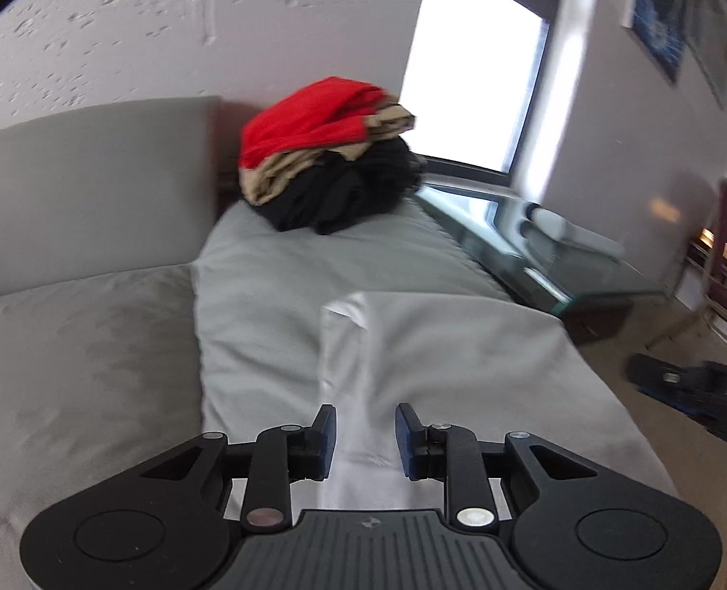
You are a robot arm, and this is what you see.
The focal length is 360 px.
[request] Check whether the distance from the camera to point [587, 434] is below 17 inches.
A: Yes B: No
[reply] A
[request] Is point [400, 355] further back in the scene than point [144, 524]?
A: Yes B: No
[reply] A
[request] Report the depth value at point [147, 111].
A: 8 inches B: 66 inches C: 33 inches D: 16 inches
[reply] D
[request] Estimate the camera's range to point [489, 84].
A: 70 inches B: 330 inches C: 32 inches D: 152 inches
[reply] C
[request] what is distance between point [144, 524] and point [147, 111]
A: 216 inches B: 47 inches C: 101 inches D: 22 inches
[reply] D
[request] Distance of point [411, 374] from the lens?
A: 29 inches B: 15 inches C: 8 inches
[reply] C
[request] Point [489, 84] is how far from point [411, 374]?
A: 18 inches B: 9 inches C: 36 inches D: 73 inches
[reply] C
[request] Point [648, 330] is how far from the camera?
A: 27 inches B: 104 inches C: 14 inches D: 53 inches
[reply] D
